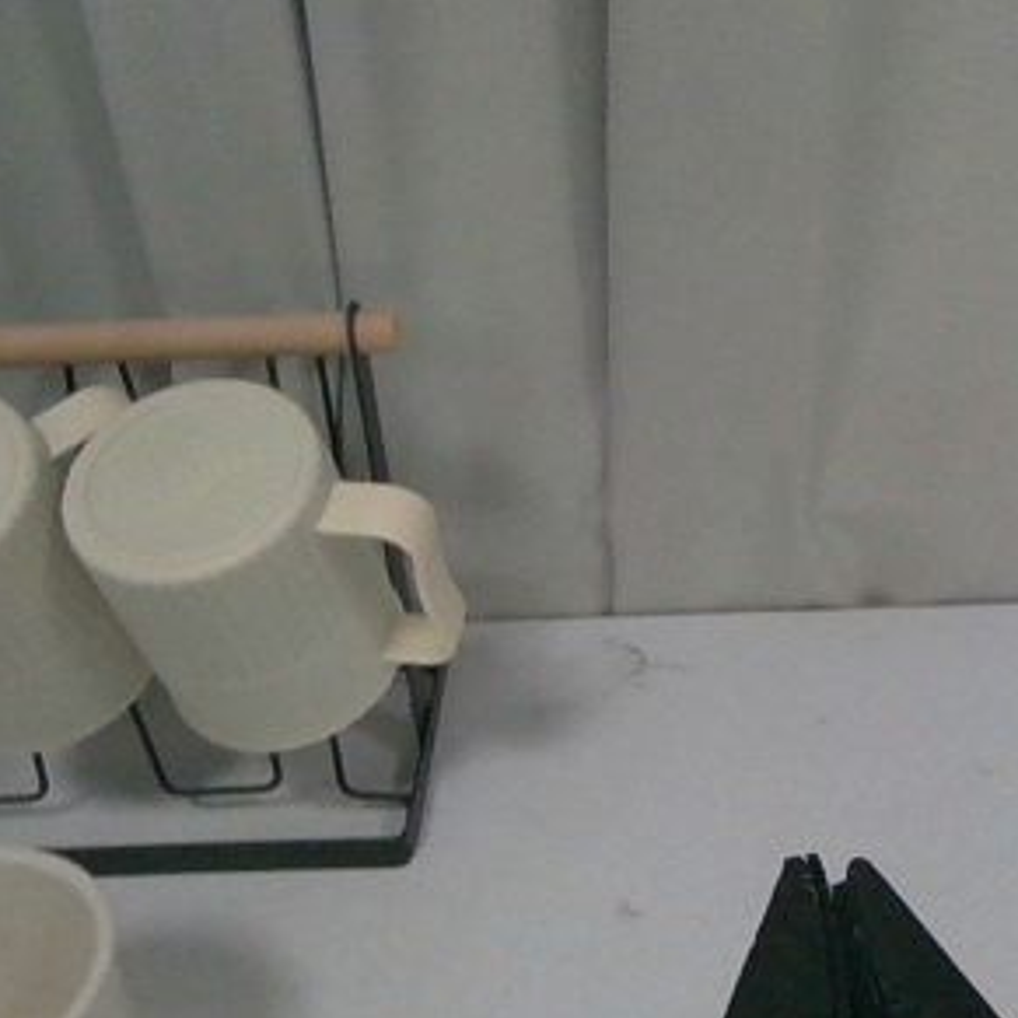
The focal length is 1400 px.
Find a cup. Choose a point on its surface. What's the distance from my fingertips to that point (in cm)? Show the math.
Where the fingertips would meet: pixel (769, 886), depth ≈ 10.0 cm
Cup: pixel (218, 529), depth ≈ 38.2 cm
Forward = object depth - fingertip depth = 38.2 - 10.0 = 28.2 cm
Right of the fingertips ≈ -12.9 cm
Down from the fingertips ≈ -3.4 cm
Straight-line distance = √(forward² + right² + down²) = √(28.2² + (-12.9)² + (-3.4)²) = 31.2 cm
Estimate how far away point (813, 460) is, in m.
0.552
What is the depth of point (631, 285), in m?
0.498
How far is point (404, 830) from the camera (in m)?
0.480
